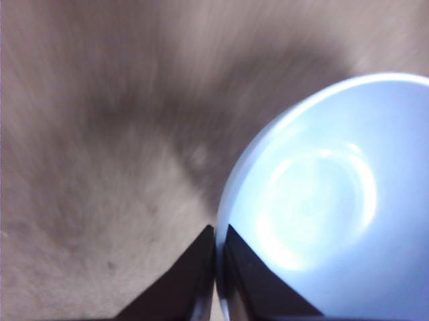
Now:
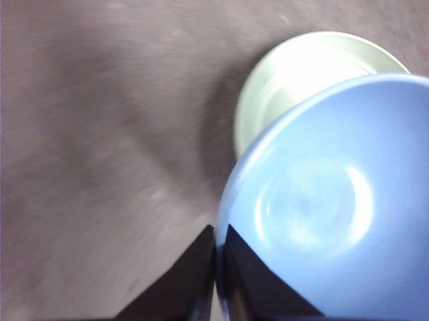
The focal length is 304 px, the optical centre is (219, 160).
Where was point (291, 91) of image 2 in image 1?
out of view
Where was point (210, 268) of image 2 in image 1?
on the gripper
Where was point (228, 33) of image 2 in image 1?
out of view
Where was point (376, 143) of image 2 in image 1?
out of view
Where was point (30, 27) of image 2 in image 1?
out of view
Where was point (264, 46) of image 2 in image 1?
out of view
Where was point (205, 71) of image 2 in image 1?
out of view
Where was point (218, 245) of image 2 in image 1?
on the gripper
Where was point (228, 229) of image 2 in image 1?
on the gripper
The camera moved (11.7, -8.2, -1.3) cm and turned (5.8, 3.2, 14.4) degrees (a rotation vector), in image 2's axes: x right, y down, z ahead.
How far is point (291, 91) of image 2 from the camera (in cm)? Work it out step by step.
Same point in image 1: out of view, so can't triangulate
Depth: about 28.9 cm
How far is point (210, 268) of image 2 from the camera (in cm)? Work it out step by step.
Same point in image 1: it moves with the camera, so can't triangulate
Depth: about 9.9 cm
